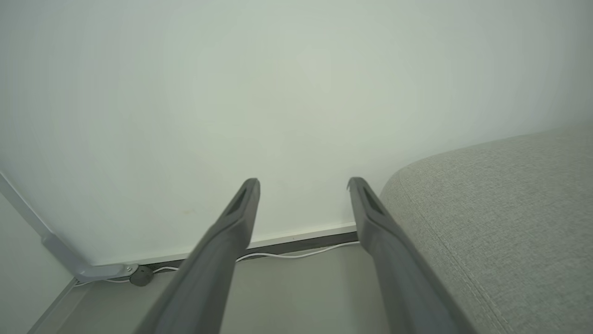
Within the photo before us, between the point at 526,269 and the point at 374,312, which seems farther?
the point at 374,312

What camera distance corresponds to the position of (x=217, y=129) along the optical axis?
0.469 meters

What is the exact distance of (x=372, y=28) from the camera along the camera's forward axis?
388 millimetres

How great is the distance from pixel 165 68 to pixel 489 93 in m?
0.622

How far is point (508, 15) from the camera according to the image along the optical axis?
1.223ft

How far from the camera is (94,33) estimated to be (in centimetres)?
37.7

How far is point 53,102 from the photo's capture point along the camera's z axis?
16.87 inches

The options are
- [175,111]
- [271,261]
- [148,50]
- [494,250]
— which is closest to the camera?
[494,250]

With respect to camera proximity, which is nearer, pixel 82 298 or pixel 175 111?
pixel 175 111

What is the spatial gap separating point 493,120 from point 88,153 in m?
0.870

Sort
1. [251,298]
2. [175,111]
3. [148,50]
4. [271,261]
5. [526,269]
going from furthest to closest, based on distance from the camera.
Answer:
[271,261] → [251,298] → [175,111] → [148,50] → [526,269]

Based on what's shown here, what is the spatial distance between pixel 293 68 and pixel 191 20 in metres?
0.188

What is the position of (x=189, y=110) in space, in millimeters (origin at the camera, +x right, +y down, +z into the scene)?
(-212, -110, 448)

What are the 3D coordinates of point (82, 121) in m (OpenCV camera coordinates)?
(-0.439, -0.091, 0.449)

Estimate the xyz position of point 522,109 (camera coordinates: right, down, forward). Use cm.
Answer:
(46.6, -11.7, 45.4)

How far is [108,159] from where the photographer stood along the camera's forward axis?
49.1cm

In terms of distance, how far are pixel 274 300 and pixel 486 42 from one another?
2.175ft

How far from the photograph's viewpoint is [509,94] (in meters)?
0.440

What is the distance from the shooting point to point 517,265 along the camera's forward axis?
6.78 inches

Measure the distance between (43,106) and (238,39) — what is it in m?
0.423

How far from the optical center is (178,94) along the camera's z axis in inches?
17.04

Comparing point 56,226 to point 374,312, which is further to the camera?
point 56,226

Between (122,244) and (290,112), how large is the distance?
0.582 meters
